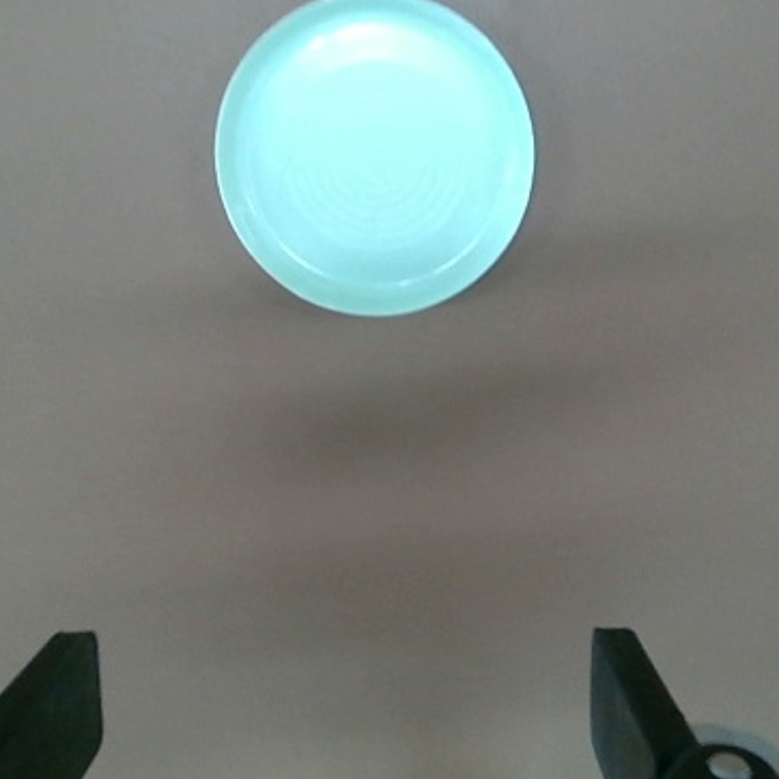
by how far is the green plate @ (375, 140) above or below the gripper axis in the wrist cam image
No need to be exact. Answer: 147 mm up
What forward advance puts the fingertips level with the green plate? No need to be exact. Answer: About 343 mm
